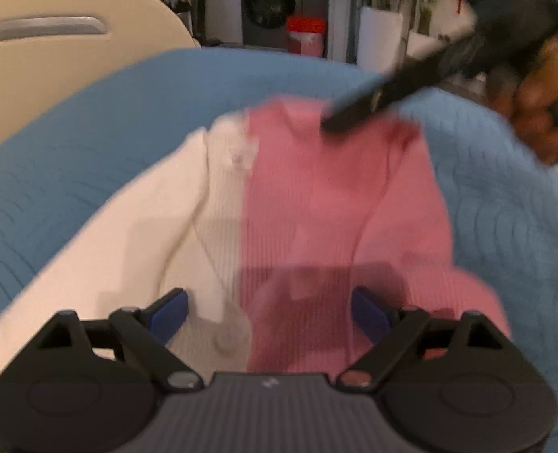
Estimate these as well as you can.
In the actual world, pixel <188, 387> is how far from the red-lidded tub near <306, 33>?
~2.257 meters
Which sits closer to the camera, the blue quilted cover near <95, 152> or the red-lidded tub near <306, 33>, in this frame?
The blue quilted cover
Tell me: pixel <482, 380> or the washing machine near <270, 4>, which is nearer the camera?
Pixel <482, 380>
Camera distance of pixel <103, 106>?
~0.409 meters
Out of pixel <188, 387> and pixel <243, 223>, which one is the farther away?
Pixel <243, 223>
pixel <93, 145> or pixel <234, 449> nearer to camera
Pixel <234, 449>
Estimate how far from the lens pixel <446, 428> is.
~0.044 meters
